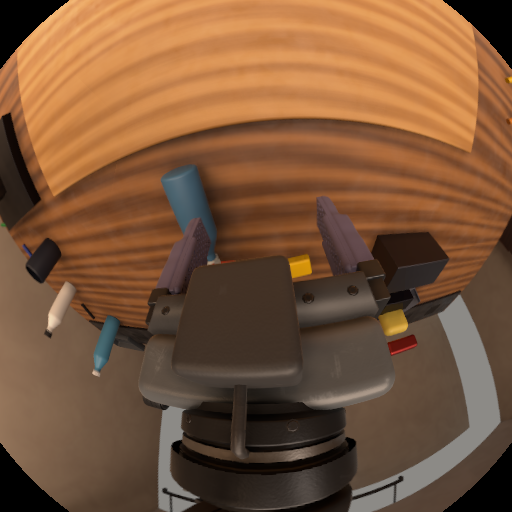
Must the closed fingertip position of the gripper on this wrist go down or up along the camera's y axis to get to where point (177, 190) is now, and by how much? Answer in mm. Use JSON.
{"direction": "up", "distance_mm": 51}

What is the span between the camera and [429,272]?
0.272 metres

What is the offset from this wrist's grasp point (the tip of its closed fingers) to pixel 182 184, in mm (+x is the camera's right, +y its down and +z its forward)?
(-93, -57, 54)

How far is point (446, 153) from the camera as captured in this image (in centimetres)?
18.4

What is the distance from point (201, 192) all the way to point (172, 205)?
0.140 feet

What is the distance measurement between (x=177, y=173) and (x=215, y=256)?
0.523 feet

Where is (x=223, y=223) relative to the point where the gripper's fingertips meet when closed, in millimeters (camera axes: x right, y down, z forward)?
(-57, -24, 156)

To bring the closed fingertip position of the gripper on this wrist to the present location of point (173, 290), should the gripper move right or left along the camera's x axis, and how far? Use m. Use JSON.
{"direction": "left", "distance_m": 0.050}

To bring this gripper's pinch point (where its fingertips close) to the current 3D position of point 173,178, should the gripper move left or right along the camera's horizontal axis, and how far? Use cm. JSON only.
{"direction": "left", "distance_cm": 10.2}

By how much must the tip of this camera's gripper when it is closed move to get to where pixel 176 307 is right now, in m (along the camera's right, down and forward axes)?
(-0.038, 0.052, -0.079)

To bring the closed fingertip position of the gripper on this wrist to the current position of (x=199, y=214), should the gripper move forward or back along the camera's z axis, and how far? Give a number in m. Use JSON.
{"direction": "forward", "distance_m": 0.091}

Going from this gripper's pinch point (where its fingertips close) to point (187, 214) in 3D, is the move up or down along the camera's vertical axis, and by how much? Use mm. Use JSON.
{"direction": "up", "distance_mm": 25}

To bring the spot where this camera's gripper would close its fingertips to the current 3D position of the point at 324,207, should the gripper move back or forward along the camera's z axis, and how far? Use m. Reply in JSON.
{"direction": "back", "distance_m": 0.029}

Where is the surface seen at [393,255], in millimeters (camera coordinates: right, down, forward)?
(245, -1, 280)

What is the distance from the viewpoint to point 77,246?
1.108 feet

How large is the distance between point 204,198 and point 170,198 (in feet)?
0.154

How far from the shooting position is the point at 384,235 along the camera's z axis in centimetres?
31.9

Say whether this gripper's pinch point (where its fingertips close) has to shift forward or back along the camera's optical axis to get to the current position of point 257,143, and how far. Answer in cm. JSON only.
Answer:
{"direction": "forward", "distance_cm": 6.5}

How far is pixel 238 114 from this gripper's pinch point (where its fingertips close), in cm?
14.2

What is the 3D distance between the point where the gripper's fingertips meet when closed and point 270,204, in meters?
0.142
